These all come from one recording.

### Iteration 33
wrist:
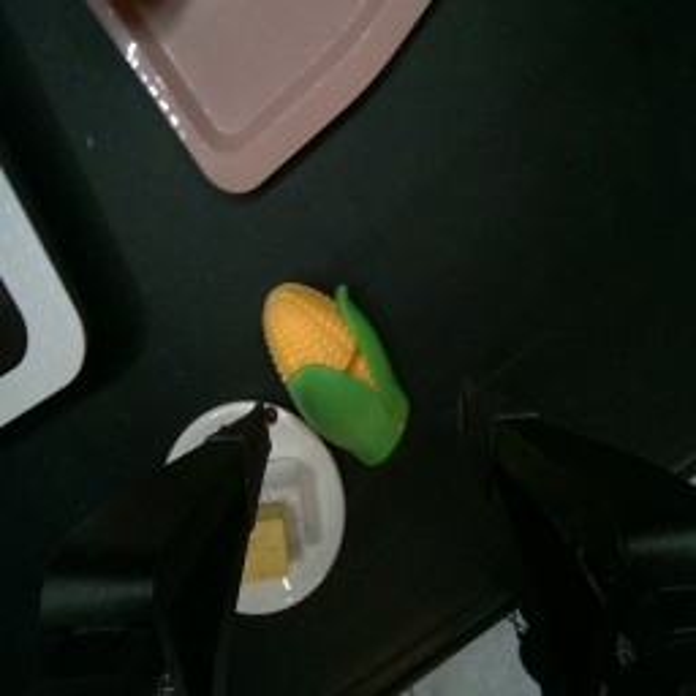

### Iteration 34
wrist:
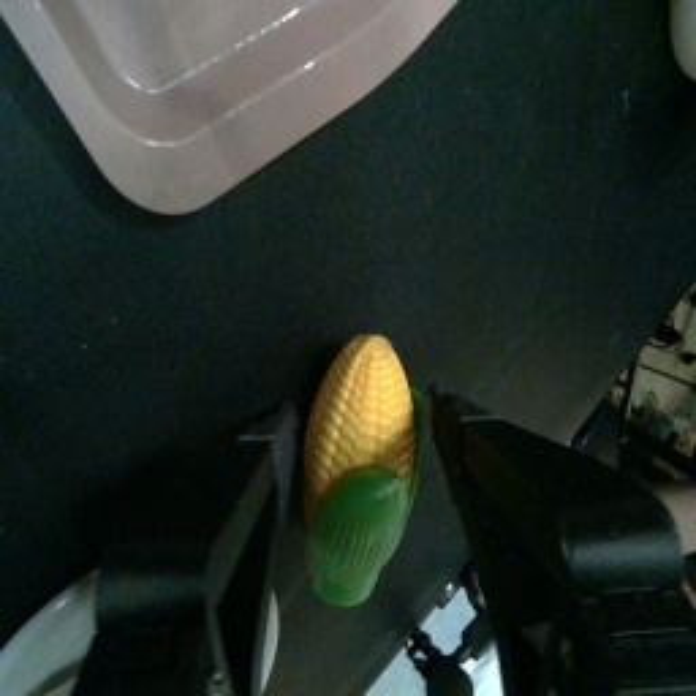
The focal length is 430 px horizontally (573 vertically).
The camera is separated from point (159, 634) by 7.0cm.
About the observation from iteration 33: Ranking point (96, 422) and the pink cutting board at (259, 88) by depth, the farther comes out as point (96, 422).
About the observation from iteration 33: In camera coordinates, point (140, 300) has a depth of 24.2cm.
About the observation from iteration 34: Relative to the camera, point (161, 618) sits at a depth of 7.0cm.
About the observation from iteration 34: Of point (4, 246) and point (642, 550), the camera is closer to point (642, 550).
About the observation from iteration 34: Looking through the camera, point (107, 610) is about 7.0cm away.
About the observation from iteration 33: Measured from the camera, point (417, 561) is 29.7cm away.
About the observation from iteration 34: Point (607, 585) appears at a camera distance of 7.1cm.
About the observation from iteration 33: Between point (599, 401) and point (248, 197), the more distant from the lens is point (599, 401).
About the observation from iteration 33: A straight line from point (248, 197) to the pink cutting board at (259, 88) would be 4.1cm long.
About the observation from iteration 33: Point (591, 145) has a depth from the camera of 23.1cm.
